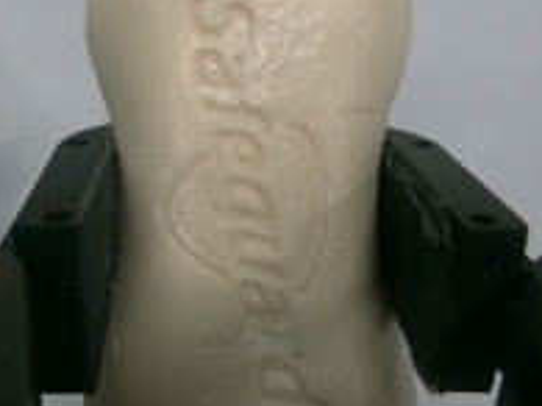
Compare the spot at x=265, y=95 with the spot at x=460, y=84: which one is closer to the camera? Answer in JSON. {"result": "spot at x=265, y=95"}
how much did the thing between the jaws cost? i can't tell its price from a photo.
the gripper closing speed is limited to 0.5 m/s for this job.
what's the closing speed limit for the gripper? the closing speed limit is 0.5 m/s.
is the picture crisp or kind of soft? kind of soft and low-res
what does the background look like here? it's a plain, pale greyish surface with nothing else on it.
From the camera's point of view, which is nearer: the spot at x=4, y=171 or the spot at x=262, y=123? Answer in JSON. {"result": "spot at x=262, y=123"}
